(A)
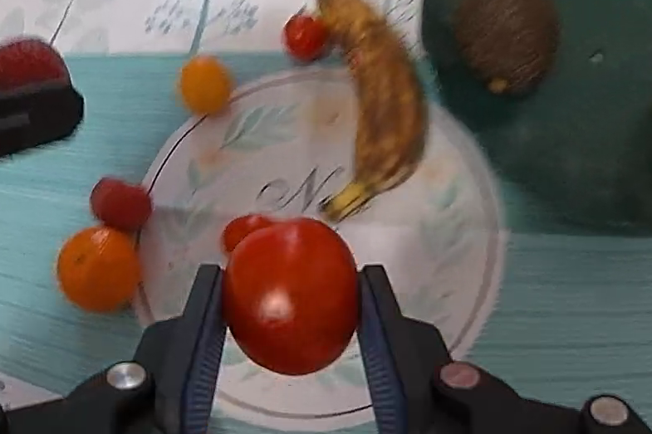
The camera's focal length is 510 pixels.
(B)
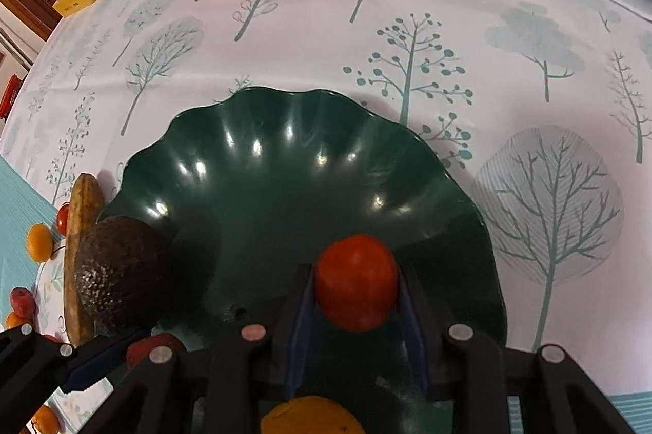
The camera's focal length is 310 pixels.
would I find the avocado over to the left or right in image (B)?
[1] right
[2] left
2
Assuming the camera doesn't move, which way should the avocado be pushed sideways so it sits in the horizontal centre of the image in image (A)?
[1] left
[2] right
1
